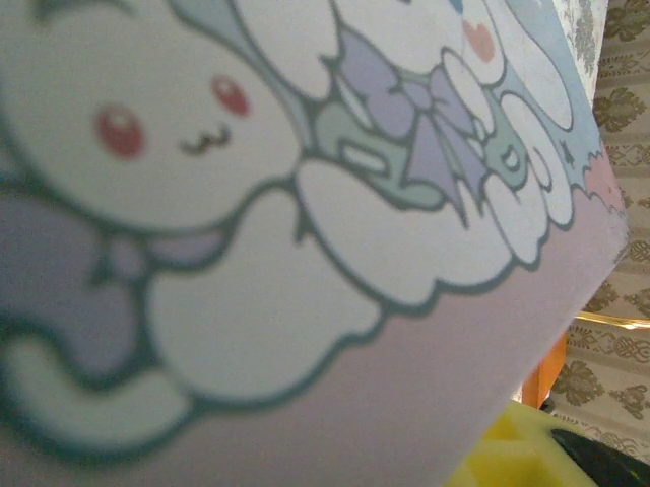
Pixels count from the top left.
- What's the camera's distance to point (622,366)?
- Roughly 564 mm.
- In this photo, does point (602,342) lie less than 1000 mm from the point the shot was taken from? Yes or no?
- Yes.
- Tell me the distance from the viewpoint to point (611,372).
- Approximately 571 mm.
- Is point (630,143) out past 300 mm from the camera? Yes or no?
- Yes.
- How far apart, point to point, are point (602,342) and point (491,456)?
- About 661 mm.
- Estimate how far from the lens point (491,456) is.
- Somewhere near 57 mm.
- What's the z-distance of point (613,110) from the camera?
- Point (613,110) sits about 603 mm away.
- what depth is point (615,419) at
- Close to 561 mm.
